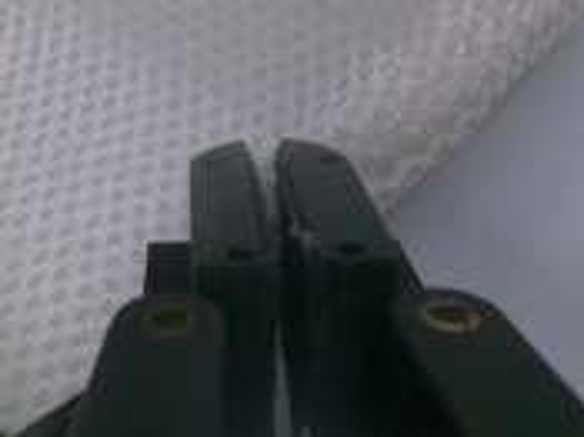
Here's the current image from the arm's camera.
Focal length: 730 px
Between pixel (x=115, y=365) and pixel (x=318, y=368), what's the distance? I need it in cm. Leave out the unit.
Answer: 2.4
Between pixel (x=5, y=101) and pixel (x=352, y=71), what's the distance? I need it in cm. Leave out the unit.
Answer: 6.1
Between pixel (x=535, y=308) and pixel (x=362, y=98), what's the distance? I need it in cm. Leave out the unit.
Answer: 4.7
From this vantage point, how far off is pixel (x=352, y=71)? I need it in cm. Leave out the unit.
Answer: 12.3
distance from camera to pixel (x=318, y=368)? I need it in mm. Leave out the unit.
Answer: 78
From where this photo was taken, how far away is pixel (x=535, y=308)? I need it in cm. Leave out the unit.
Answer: 13.1
